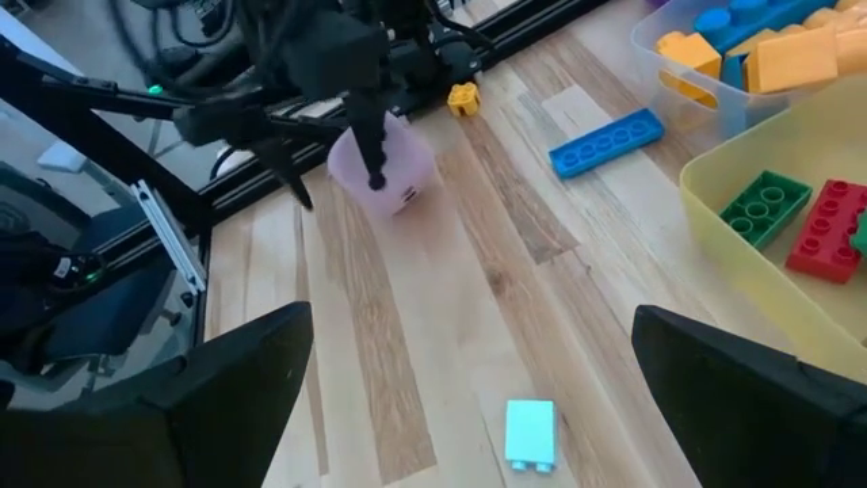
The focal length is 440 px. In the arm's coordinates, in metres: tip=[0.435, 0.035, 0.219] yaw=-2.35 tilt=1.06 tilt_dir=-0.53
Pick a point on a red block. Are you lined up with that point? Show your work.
Red block: at (822, 256)
Where the gripper would land if lowered vertically: (599, 476)
Error right in the image ≈ 0.162 m
Error up in the image ≈ 0.109 m
Image right, in the arm's axes = (cos(yaw), sin(yaw)) = (cos(-2.35), sin(-2.35)) = (-0.703, -0.711)
Image up, in the arm's axes = (-sin(yaw), cos(yaw)) = (0.711, -0.703)
Move = error right * image right + error up * image up = 0.162 * (-0.703, -0.711) + 0.109 * (0.711, -0.703) = (-0.036, -0.192) m
Target = tip + move = (0.435, 0.035) + (-0.036, -0.192) = (0.399, -0.157) m
Distance to move = sqrt((-0.036)^2 + (-0.192)^2) = 0.195 m
Lined up (within 0.02 m)? 0.195 >= 0.02, so no
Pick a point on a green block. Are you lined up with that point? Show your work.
Green block: at (763, 210)
Where the gripper would land if lowered vertically: (599, 476)
Error right in the image ≈ 0.146 m
Error up in the image ≈ 0.153 m
Image right, in the arm's axes = (cos(yaw), sin(yaw)) = (cos(-2.35), sin(-2.35)) = (-0.703, -0.711)
Image up, in the arm's axes = (-sin(yaw), cos(yaw)) = (0.711, -0.703)
Move = error right * image right + error up * image up = 0.146 * (-0.703, -0.711) + 0.153 * (0.711, -0.703) = (0.006, -0.211) m
Target = tip + move = (0.435, 0.035) + (0.006, -0.211) = (0.441, -0.176) m
Distance to move = sqrt(0.006^2 + (-0.211)^2) = 0.211 m
Lined up (within 0.02 m)? 0.211 >= 0.02, so no
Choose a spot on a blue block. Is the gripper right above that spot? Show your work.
Blue block: at (633, 130)
Where the gripper would land if lowered vertically: (599, 476)
Error right in the image ≈ 0.089 m
Error up in the image ≈ 0.270 m
Image right, in the arm's axes = (cos(yaw), sin(yaw)) = (cos(-2.35), sin(-2.35)) = (-0.703, -0.711)
Image up, in the arm's axes = (-sin(yaw), cos(yaw)) = (0.711, -0.703)
Move = error right * image right + error up * image up = 0.089 * (-0.703, -0.711) + 0.270 * (0.711, -0.703) = (0.129, -0.253) m
Target = tip + move = (0.435, 0.035) + (0.129, -0.253) = (0.564, -0.218) m
Distance to move = sqrt(0.129^2 + (-0.253)^2) = 0.284 m
Lined up (within 0.02 m)? 0.284 >= 0.02, so no
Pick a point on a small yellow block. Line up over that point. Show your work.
Small yellow block: at (793, 60)
Where the gripper would land if lowered vertically: (599, 476)
Error right in the image ≈ 0.171 m
Error up in the image ≈ 0.203 m
Image right, in the arm's axes = (cos(yaw), sin(yaw)) = (cos(-2.35), sin(-2.35)) = (-0.703, -0.711)
Image up, in the arm's axes = (-sin(yaw), cos(yaw)) = (0.711, -0.703)
Move = error right * image right + error up * image up = 0.171 * (-0.703, -0.711) + 0.203 * (0.711, -0.703) = (0.024, -0.264) m
Target = tip + move = (0.435, 0.035) + (0.024, -0.264) = (0.459, -0.229) m
Distance to move = sqrt(0.024^2 + (-0.264)^2) = 0.265 m
Lined up before the move (within 0.02 m)? 0.265 >= 0.02, so no
